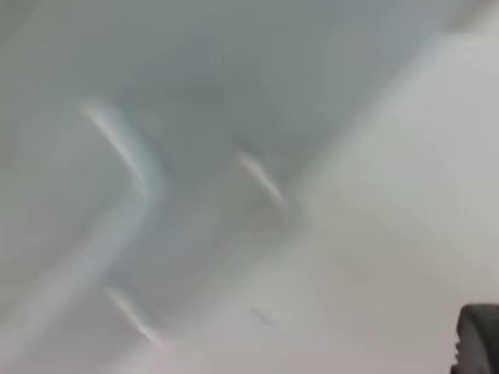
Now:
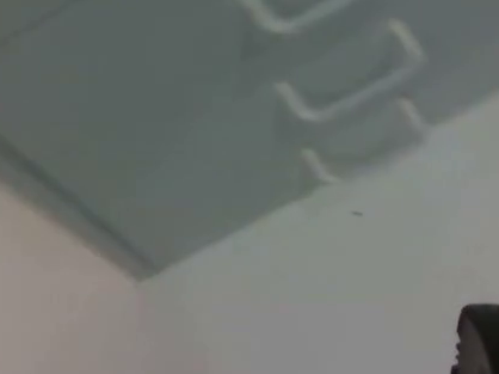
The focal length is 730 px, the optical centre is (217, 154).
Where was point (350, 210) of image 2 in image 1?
[249, 303]
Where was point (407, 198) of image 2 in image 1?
[327, 260]
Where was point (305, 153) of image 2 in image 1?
[107, 285]
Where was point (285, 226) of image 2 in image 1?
[168, 353]
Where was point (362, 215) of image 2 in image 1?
[268, 308]
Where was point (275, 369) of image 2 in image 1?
out of view
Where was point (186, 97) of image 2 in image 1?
out of view
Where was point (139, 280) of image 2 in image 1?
out of view
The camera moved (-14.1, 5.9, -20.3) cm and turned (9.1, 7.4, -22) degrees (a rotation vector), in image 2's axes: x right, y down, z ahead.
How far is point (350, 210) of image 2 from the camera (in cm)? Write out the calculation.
Match in image 1: (249, 303)
Lens distortion: small
Corrected for the turn = (249, 303) rotated by (-9.1, -7.4, 22) degrees = (72, 411)
Shift in x = 72 - 350 = -278 px
Pixels from centre = 72 - 217 = -145 px
Depth = (focal length * move right - pixels from centre * move ahead) / shift = (730 * (-14.1) - (-145) * (-20.3)) / (-278) = (-10293 - 2943.5) / (-278) = -13236.5 / (-278) = 47.6 cm
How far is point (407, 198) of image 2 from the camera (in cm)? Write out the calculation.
Match in image 1: (327, 260)
Lens distortion: small
Corrected for the turn = (327, 260) rotated by (-9.1, -7.4, 22) degrees = (165, 395)
Shift in x = 165 - 407 = -242 px
Pixels from centre = 165 - 217 = -52 px
Depth = (focal length * move right - pixels from centre * move ahead) / shift = (730 * (-14.1) - (-52) * (-20.3)) / (-242) = (-10293 - 1055.6) / (-242) = -11348.6 / (-242) = 46.9 cm
